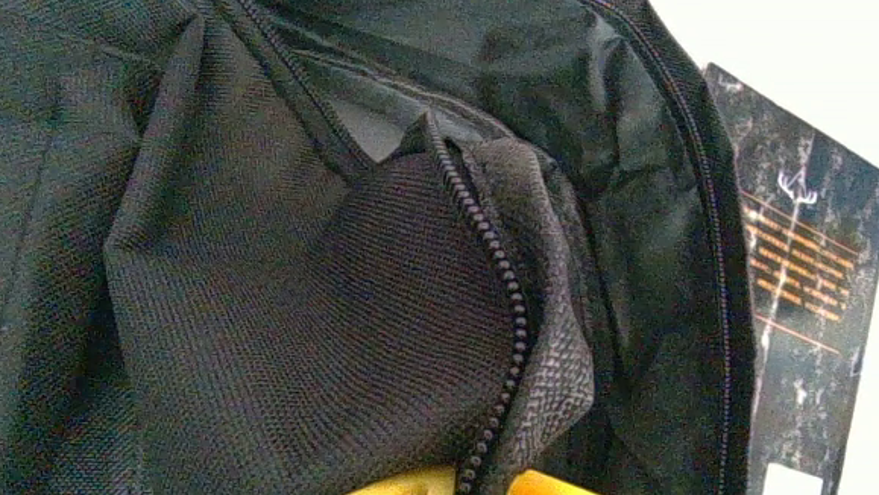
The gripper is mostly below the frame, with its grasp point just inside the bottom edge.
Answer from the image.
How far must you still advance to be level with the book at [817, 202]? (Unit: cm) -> 22.6
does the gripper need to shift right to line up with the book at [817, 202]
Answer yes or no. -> Yes
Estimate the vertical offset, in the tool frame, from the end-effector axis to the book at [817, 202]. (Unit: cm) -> 3.1 down
